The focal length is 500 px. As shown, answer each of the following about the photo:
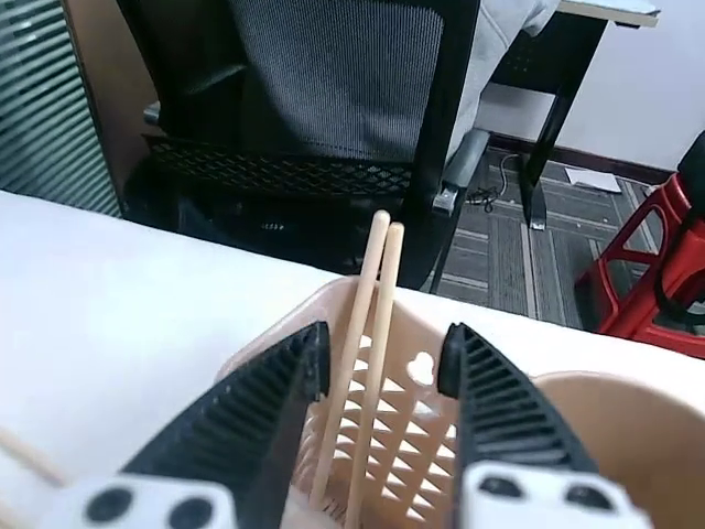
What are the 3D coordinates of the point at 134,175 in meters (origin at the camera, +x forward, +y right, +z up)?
(0.941, -0.428, 0.168)

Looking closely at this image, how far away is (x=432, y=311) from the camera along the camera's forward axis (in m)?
0.39

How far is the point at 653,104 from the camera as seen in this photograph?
1864 millimetres

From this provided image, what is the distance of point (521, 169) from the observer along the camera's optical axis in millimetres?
2013

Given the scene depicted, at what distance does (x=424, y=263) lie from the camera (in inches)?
32.95

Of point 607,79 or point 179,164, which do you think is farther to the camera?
point 607,79

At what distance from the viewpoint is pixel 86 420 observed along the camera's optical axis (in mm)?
293

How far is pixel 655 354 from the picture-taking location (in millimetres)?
385

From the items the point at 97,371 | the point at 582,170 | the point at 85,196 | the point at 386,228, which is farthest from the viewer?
the point at 582,170

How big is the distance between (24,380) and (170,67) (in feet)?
1.83

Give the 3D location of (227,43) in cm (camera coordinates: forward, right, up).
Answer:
(68.8, -18.5, 30.5)

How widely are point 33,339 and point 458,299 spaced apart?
3.977 ft

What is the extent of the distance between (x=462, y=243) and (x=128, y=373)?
139.9 centimetres

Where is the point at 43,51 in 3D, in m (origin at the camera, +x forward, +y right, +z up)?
(0.877, -0.564, 0.378)

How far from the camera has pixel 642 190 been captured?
202.2 centimetres

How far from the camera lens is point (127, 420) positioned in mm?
296

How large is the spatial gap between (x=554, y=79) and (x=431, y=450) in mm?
1742

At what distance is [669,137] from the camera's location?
193.0cm

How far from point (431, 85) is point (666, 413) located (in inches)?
19.48

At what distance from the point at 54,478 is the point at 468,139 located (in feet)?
2.54

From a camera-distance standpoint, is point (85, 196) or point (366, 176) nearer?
point (366, 176)

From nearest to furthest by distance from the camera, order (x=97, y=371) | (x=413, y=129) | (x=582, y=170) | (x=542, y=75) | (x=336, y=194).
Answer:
(x=97, y=371) < (x=413, y=129) < (x=336, y=194) < (x=542, y=75) < (x=582, y=170)
